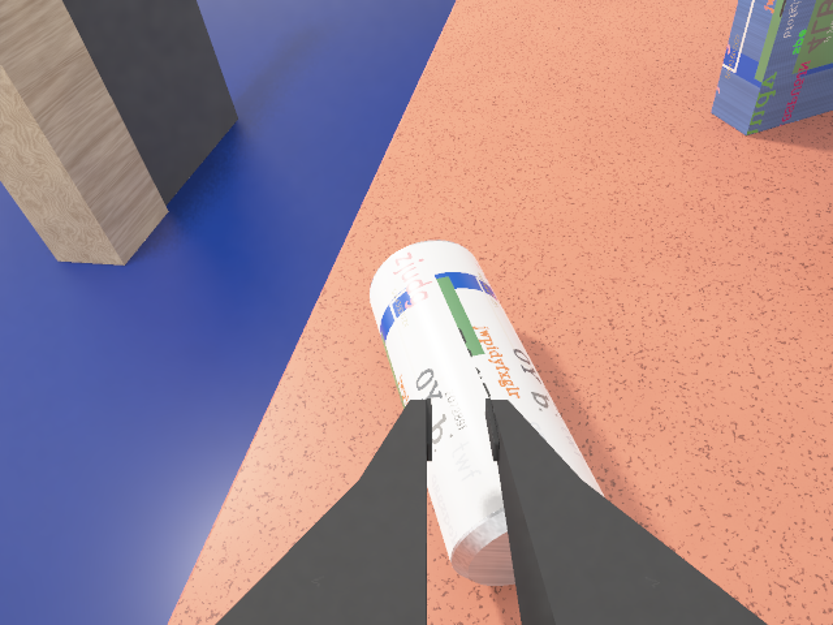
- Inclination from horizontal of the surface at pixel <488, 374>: 8°
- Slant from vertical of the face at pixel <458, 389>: 73°
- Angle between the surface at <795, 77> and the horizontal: 90°
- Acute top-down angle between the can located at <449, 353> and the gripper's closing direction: 74°
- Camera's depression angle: 45°
